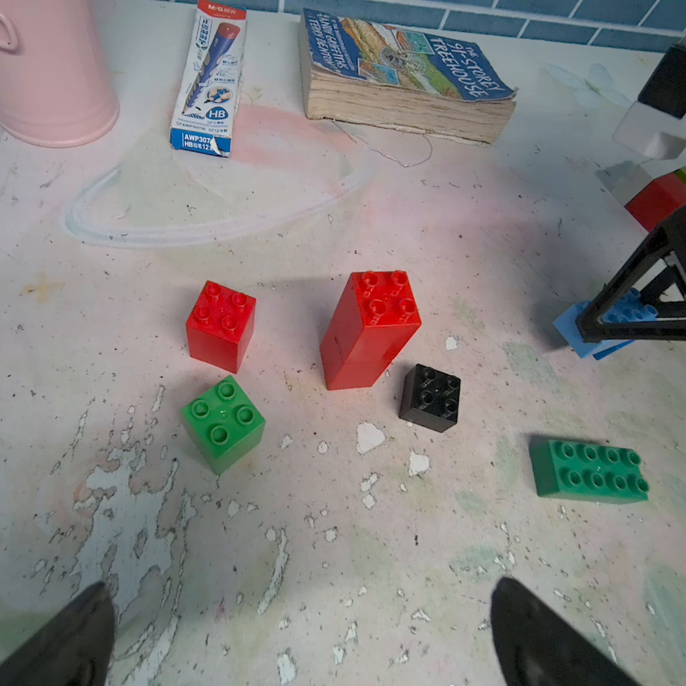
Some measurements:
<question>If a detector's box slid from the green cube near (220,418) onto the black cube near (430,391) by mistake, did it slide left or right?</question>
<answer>Right.</answer>
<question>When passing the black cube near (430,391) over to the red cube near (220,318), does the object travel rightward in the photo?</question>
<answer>No.</answer>
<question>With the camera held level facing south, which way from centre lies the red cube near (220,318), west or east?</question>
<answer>East.</answer>
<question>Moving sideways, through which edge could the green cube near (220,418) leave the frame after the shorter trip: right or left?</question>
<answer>Left.</answer>
